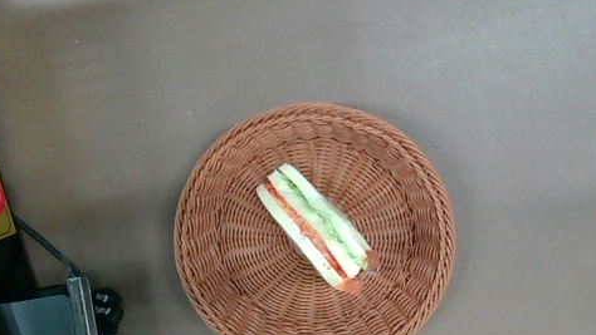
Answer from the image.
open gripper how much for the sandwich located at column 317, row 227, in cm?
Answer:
It measures about 5.2 cm.
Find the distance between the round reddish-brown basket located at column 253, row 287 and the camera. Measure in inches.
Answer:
It's about 22.2 in away.
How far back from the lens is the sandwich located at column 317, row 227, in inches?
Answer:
The camera is 18.2 in from the sandwich located at column 317, row 227.
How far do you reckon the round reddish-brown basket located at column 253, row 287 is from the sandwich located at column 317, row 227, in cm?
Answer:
I get 14.5 cm.
